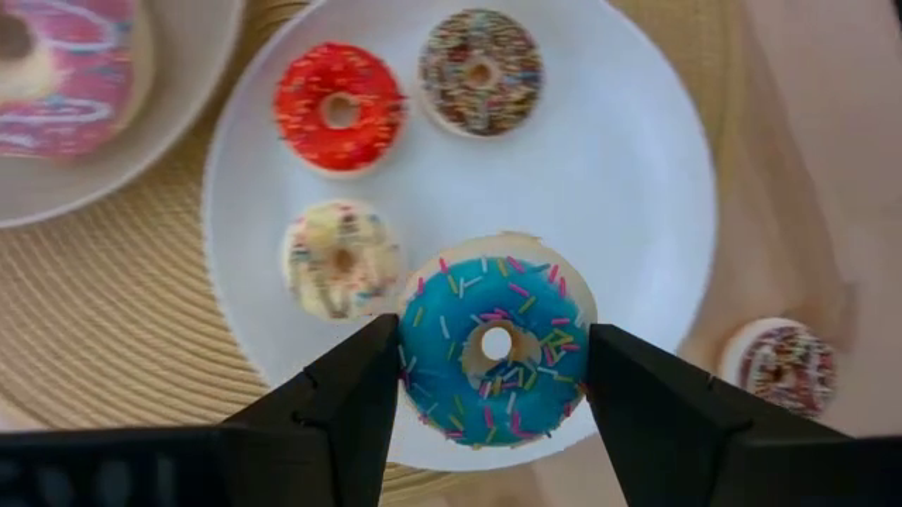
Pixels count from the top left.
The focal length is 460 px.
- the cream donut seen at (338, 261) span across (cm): 4.4
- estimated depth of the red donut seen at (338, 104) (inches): 6.7
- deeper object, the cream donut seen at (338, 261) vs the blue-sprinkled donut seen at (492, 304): cream donut
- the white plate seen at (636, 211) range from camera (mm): 179
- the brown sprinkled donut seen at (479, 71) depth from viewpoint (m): 0.175
